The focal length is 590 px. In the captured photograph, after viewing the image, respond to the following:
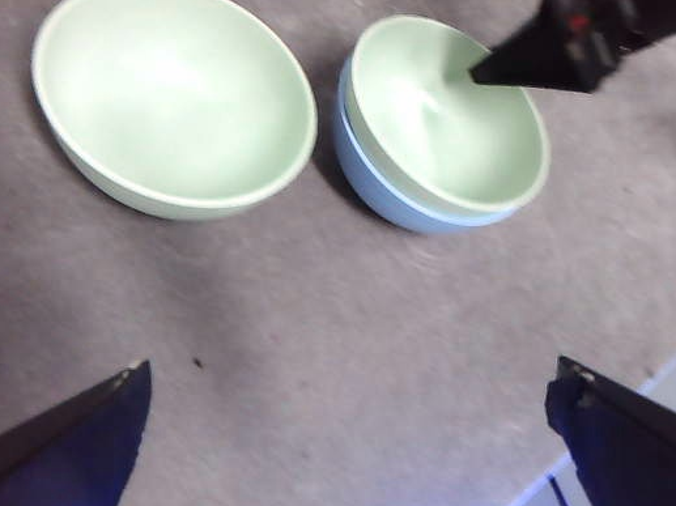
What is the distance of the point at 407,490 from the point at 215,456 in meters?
0.106

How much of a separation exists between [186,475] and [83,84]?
20.5cm

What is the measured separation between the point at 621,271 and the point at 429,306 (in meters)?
0.187

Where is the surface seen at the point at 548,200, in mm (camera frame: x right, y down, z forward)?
(165, -41, 463)

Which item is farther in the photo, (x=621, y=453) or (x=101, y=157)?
(x=101, y=157)

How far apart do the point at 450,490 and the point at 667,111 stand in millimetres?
460

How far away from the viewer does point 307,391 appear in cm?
32.1

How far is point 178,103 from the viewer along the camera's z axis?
355 millimetres

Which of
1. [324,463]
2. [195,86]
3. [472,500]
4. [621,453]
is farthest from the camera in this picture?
[195,86]

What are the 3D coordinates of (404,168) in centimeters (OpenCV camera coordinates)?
(3.7, -4.7, 32.5)

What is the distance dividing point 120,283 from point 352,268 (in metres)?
0.134

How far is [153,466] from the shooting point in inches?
10.91

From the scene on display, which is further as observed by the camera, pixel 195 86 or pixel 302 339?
pixel 195 86

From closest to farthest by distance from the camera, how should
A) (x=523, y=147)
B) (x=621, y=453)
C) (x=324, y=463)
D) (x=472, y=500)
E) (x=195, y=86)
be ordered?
1. (x=621, y=453)
2. (x=324, y=463)
3. (x=472, y=500)
4. (x=195, y=86)
5. (x=523, y=147)

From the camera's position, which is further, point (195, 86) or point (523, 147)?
point (523, 147)

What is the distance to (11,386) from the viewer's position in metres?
0.268

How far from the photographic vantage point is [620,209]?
494 mm

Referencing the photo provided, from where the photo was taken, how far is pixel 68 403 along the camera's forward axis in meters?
0.106

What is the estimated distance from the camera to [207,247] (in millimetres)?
335

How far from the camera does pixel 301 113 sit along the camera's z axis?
0.335 meters

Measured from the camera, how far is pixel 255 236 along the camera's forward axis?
350 millimetres

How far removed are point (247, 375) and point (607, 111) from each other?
1.395 ft

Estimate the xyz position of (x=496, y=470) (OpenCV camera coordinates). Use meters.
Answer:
(0.093, 0.128, 0.346)
